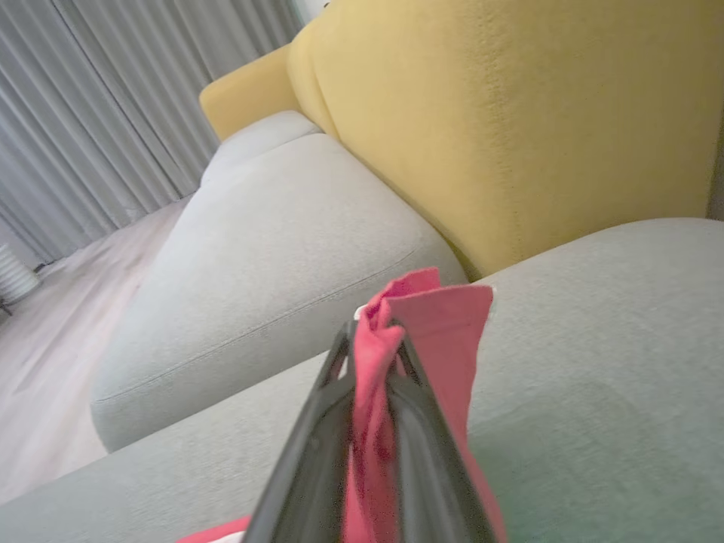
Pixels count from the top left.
| deeper object, point <314, 185> vs point <304, 236> | point <314, 185> |
| point <38, 452> camera distance | 1.015 metres |
| point <65, 157> z distance from camera | 2.964 metres |
| camera depth of point <115, 203> | 3.179 metres |
